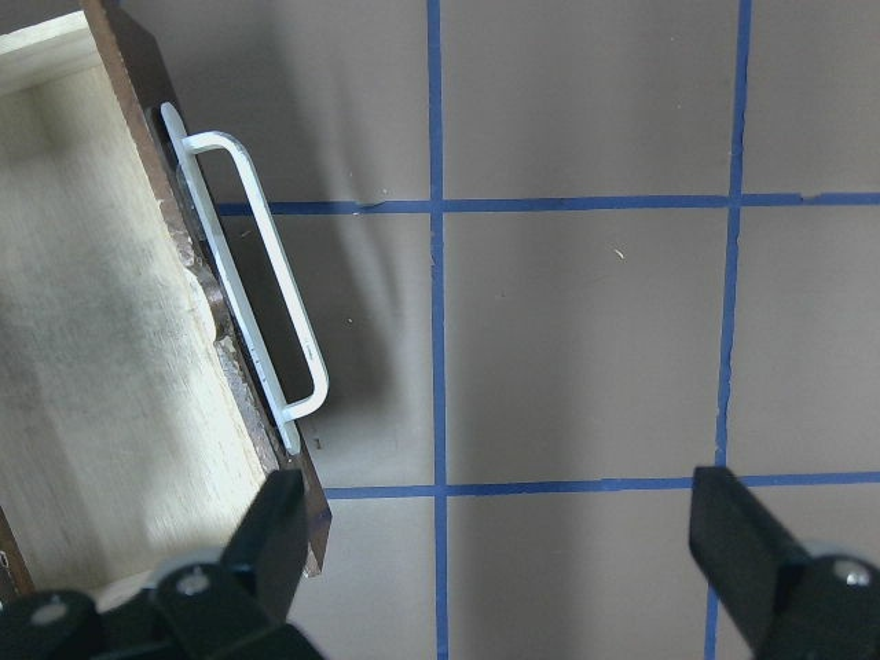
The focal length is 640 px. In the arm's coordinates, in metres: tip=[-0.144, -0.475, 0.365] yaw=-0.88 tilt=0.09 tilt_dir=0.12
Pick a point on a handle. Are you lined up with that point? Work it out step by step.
Handle: at (187, 145)
Spot straight below the gripper: (452, 318)
Gap right in the picture ~ -0.147 m
Gap up in the picture ~ 0.115 m
Picture right, in the arm's axes = (cos(yaw), sin(yaw)) = (cos(-0.88), sin(-0.88)) = (0.637, -0.771)
Picture up, in the arm's axes = (-sin(yaw), cos(yaw)) = (0.771, 0.637)
Move = gap right * picture right + gap up * picture up = -0.147 * (0.637, -0.771) + 0.115 * (0.771, 0.637) = (-0.005, 0.187) m
New position = tip + move = (-0.144, -0.475) + (-0.005, 0.187) = (-0.149, -0.288) m
Length of the move = sqrt((-0.005)**2 + 0.187**2) = 0.187 m
Lined up (within 0.02 m)? 0.187 >= 0.02, so no
